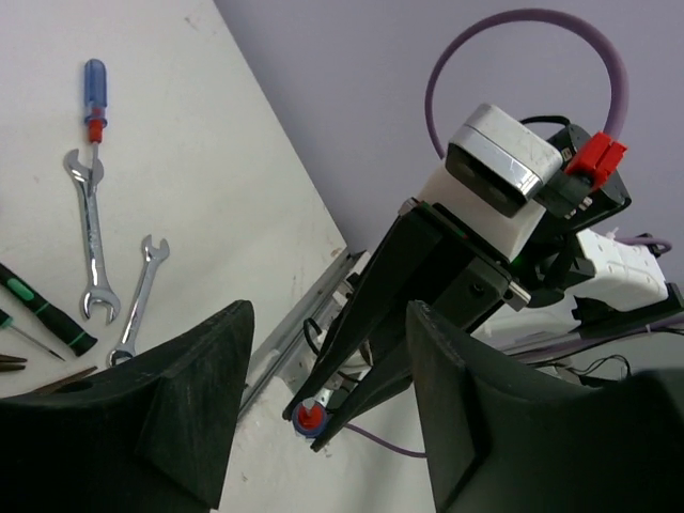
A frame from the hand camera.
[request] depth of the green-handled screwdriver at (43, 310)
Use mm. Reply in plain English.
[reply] The camera is 322 mm from the green-handled screwdriver at (43, 310).
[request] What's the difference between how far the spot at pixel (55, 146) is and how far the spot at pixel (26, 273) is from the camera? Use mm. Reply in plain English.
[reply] The spot at pixel (55, 146) is 56 mm farther back.
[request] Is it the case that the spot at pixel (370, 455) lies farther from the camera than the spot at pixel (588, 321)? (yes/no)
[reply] yes
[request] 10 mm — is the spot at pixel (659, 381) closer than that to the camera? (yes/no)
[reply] no
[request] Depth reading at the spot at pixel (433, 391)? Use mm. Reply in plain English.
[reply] Roughly 99 mm.
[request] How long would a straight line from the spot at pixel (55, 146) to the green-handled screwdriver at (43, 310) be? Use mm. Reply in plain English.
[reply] Around 162 mm, point to point.
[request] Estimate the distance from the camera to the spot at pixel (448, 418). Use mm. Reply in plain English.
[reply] The depth is 86 mm.
